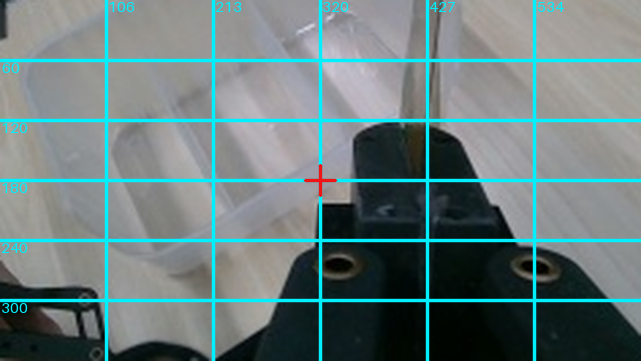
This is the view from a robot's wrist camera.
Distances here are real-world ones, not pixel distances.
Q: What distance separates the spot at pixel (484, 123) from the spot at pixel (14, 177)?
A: 0.325 m
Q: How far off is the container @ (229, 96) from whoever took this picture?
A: 0.426 m
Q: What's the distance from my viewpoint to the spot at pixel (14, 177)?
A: 0.418 m
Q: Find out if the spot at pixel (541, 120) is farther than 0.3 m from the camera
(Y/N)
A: Y
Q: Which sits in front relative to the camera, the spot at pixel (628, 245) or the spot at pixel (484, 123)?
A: the spot at pixel (628, 245)
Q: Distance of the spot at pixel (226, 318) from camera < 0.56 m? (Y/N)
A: Y
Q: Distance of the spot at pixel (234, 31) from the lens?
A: 0.410 m
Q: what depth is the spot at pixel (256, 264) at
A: 0.364 m
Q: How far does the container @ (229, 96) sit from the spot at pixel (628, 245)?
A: 0.276 m
